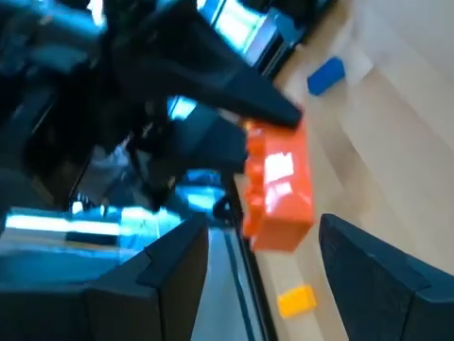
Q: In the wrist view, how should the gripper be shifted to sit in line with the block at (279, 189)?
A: 0.6 cm right, then 0.9 cm up
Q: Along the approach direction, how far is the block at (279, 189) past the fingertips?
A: 1.3 cm
